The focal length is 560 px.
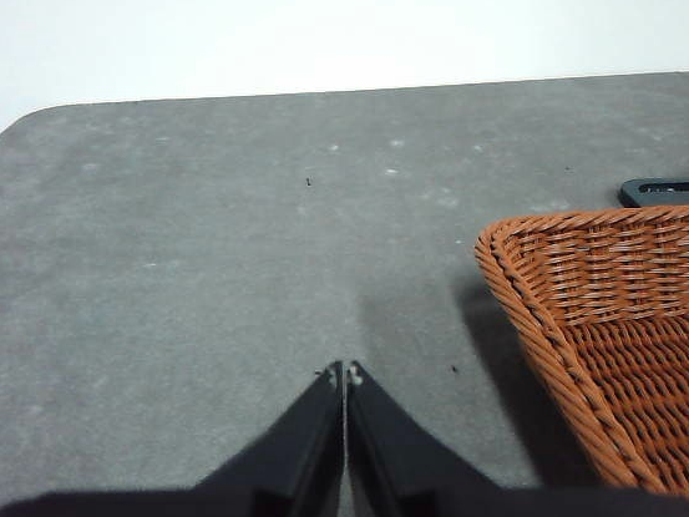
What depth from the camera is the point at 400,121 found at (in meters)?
0.628

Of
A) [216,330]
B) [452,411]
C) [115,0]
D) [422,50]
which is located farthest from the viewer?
[422,50]

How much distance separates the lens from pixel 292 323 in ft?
1.107

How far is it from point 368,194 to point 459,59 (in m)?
0.337

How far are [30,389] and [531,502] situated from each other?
0.306 meters

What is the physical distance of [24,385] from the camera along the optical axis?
0.979ft

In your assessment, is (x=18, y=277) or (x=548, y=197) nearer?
(x=18, y=277)

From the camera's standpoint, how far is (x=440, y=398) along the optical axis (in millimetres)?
284

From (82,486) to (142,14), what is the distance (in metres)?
0.572

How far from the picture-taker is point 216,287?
371 millimetres

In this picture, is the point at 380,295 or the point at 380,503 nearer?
the point at 380,503

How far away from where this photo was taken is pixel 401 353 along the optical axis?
1.026ft

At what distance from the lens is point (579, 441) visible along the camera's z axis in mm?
188

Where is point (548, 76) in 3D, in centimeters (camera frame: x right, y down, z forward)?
(26.6, -23.7, 74.5)

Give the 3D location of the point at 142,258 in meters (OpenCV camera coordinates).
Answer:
(-0.143, 0.000, 0.402)

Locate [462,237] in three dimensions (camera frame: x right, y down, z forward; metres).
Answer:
(0.087, -0.016, 0.416)

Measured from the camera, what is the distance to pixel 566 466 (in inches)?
9.79

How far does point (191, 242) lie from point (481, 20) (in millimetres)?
484

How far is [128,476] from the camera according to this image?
0.820ft

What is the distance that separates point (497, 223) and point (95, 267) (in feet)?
0.891

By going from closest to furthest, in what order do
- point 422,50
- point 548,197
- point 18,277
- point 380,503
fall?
1. point 380,503
2. point 18,277
3. point 548,197
4. point 422,50

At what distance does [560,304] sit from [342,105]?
0.444 meters

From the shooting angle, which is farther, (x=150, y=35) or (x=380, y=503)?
(x=150, y=35)
